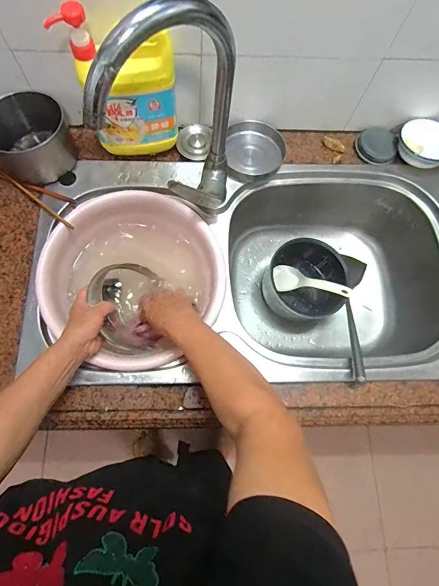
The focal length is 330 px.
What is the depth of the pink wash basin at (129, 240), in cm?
62.6
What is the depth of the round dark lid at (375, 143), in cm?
68.3
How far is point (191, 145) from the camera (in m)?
0.67
